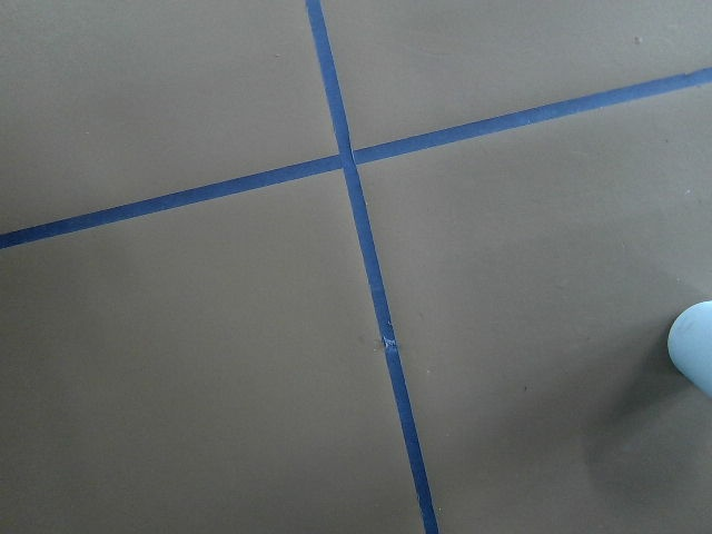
Input: What's the depth to the spot at (139, 409)?
Output: Around 14.9 inches
Input: dist the spot at (138, 484) to the spot at (322, 276)?
Output: Around 8.2 inches
Input: Calculate the distance from the spot at (264, 446) to the spot at (611, 31).
Output: Around 14.7 inches
Input: What distance is the spot at (138, 484) from the camera at?
Output: Around 15.1 inches
Input: What's the distance from my viewpoint to the spot at (322, 276)?
Output: Around 14.4 inches
Input: Please report the distance between the lens and the spot at (611, 31).
Output: Around 13.5 inches
